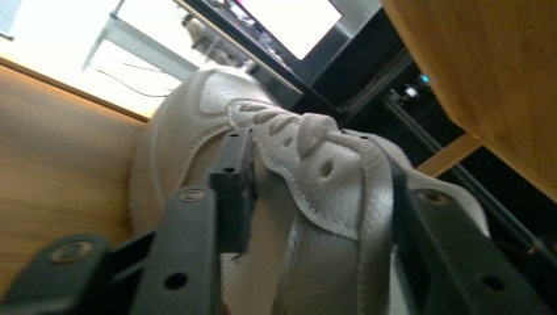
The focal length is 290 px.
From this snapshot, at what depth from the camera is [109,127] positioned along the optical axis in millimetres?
172

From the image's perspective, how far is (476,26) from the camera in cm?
14.2

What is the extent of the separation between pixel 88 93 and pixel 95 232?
0.095 m

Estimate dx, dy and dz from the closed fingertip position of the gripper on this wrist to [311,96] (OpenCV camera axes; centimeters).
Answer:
(16.2, -30.2, 131.9)

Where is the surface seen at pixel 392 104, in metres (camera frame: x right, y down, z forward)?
(0.535, -0.252, 1.342)

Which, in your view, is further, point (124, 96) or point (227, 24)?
point (227, 24)

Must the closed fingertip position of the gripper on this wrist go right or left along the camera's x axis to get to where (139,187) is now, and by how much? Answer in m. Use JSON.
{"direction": "left", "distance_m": 0.075}

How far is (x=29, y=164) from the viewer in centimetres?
12.3

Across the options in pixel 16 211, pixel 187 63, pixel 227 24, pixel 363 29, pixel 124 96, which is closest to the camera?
pixel 16 211

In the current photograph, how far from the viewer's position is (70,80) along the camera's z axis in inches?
6.68

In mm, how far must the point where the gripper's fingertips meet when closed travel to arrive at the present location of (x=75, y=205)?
100

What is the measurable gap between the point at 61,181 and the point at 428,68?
0.289 meters

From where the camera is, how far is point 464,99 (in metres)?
0.251

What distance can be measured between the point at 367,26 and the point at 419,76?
34.8 cm

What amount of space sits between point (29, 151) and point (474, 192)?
1.267 m

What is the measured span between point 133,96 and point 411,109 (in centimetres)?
136.3

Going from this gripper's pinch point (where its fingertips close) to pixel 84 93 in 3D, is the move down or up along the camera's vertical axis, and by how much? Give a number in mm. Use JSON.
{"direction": "up", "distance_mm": 34}

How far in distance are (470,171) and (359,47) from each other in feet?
2.518

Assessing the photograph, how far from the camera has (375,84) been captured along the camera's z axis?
4.650ft

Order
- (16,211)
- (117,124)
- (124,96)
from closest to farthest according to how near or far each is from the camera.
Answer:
(16,211), (117,124), (124,96)

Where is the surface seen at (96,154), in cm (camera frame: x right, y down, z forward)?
(-9.8, -0.2, 15.2)

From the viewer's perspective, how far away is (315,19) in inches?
60.27

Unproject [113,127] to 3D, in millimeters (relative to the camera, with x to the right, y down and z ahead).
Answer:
(-101, -18, 174)

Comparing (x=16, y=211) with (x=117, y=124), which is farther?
(x=117, y=124)

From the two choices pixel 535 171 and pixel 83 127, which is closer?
pixel 83 127

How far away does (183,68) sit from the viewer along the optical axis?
5.517 feet

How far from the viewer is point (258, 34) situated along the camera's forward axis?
1563 millimetres
